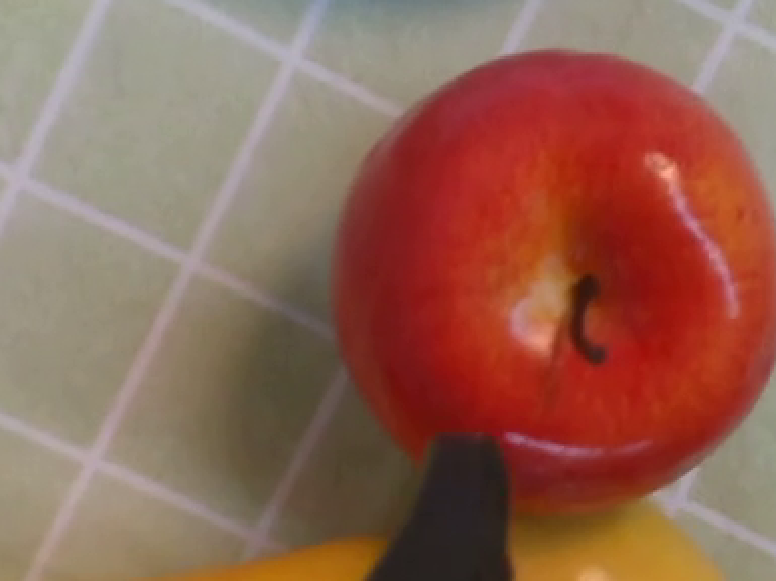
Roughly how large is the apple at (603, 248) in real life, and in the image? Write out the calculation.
Actual span ≈ 7.5 cm
Edges: (377, 418), (740, 146)
Apparent span = √((740 - 377)² + (418 - 146)²) = 454 px
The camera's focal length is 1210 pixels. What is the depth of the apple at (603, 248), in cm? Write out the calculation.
Distance from the camera = focal length × actual span / apparent span = 1210 × 7.5 / 454 = 20.0 cm
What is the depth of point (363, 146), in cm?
25.8
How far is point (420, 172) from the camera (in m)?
0.20
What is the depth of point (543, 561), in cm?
22.5
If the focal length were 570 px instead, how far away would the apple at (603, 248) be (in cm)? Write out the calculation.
Distance from the camera = focal length × actual span / apparent span = 570 × 7.5 / 454 = 9.4 cm
